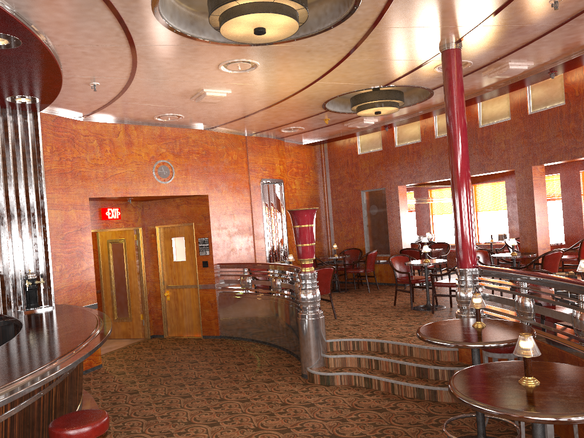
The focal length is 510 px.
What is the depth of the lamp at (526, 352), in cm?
257.3
